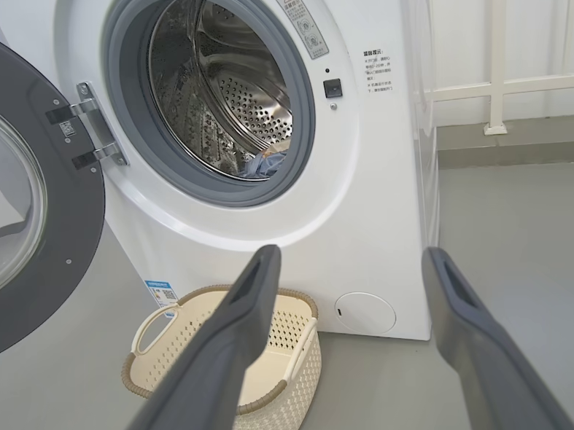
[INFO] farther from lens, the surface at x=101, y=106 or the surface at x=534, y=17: the surface at x=534, y=17
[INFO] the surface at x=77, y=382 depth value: 781 millimeters
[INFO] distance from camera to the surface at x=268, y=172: 641 millimeters
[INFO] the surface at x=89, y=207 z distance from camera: 601 millimeters
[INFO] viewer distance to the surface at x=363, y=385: 578 millimeters
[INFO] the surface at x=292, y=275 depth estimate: 611 millimeters
